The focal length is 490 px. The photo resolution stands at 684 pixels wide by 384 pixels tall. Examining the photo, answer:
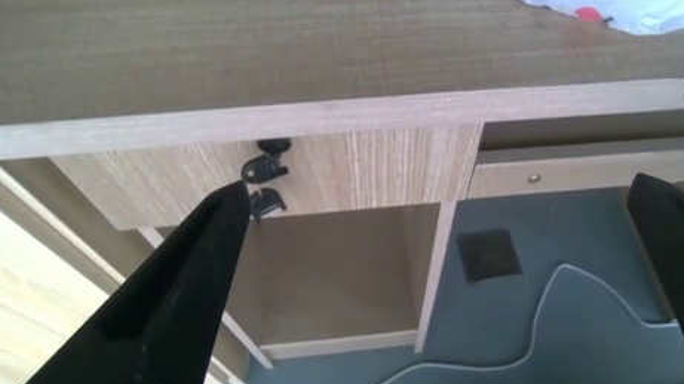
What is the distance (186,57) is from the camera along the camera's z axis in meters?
0.301

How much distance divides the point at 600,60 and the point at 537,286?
0.790 m

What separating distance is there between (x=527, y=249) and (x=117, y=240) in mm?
831

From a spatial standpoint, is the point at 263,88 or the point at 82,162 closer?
the point at 263,88

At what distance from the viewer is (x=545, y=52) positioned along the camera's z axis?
0.297 m

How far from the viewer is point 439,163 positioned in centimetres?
38.1

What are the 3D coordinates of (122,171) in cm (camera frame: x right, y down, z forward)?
(-15.8, -1.4, 37.1)

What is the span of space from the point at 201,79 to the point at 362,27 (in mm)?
103

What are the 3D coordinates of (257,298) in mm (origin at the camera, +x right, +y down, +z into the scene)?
(-142, 183, 834)

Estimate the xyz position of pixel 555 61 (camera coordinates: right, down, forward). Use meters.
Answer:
(0.132, -0.081, 0.293)

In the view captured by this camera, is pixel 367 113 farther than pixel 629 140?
No

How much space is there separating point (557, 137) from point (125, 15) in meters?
0.334

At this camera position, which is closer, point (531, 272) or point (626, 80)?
point (626, 80)

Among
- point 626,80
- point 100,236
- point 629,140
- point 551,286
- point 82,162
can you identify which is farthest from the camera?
point 551,286

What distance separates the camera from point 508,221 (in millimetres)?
1072

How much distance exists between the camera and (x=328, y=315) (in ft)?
2.747

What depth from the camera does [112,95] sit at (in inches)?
11.35

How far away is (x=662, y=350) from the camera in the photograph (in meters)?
0.890

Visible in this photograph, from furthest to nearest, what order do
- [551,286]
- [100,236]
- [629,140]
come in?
1. [551,286]
2. [100,236]
3. [629,140]

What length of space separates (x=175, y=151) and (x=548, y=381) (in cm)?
82.6

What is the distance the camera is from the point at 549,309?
953 mm

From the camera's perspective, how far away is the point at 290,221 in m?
0.945

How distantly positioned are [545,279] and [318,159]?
0.797m
